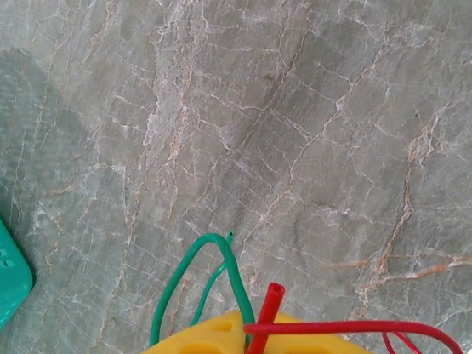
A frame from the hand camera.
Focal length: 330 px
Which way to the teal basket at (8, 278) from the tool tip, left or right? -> left
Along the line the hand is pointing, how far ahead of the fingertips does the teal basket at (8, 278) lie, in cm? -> approx. 11.5 centimeters
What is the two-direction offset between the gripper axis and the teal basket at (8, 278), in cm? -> left 17.6 centimeters / down 7.7 centimeters
